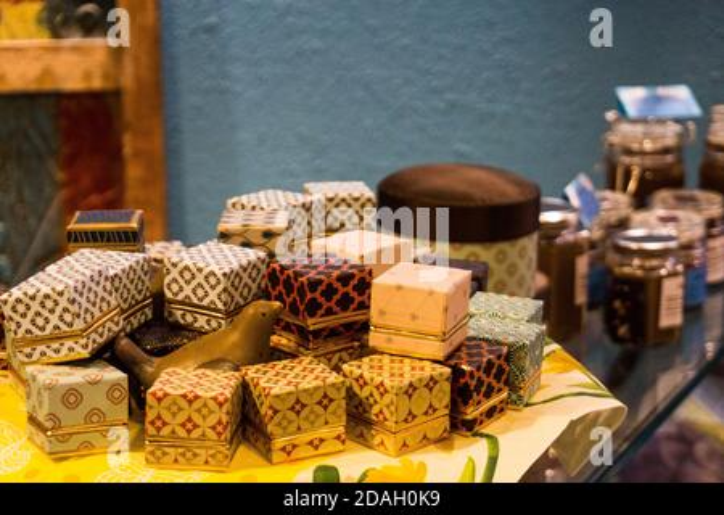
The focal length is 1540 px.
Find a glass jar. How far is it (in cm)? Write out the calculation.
Location: (563, 267)
Edge pixels: (559, 200), (567, 338)
Apparent size = √((567 - 559)² + (338 - 200)²) = 138 px
Physical size ≈ 9.9 cm
Distance = focal length · physical size / apparent size = 1540 · 9.9 / 138 = 110.5 cm
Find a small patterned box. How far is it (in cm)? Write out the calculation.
Location: (295, 409)
Edge pixels: (245, 383), (345, 435)
Apparent size = √((345 - 245)² + (435 - 383)²) = 113 px
Physical size ≈ 5.5 cm
Distance = focal length · physical size / apparent size = 1540 · 5.5 / 113 = 75.0 cm
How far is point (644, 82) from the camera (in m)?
1.273
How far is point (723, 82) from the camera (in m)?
1.277
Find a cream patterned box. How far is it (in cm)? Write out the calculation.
Location: (78, 407)
Edge pixels: (28, 401), (127, 416)
Apparent size = √((127 - 28)² + (416 - 401)²) = 100 px
Physical size ≈ 5.0 cm
Distance = focal length · physical size / apparent size = 1540 · 5.0 / 100 = 77.0 cm
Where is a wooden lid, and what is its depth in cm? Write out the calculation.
Location: (465, 200)
Edge pixels: (378, 185), (539, 211)
Apparent size = √((539 - 378)² + (211 - 185)²) = 163 px
Physical size ≈ 10.6 cm
Distance = focal length · physical size / apparent size = 1540 · 10.6 / 163 = 100.1 cm
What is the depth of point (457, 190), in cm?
99.9
